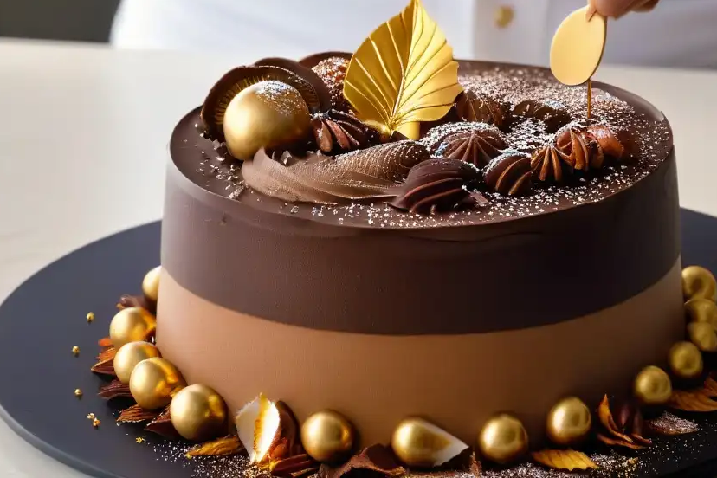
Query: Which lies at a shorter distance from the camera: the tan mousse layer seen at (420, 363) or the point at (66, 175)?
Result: the tan mousse layer seen at (420, 363)
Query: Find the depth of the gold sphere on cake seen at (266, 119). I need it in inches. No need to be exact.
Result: 26in
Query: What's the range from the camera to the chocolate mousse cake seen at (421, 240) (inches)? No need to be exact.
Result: 24in
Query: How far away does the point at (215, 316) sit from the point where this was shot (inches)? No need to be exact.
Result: 25in
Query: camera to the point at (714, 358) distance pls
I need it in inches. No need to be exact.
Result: 27in
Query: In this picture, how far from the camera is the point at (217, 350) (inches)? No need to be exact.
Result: 26in
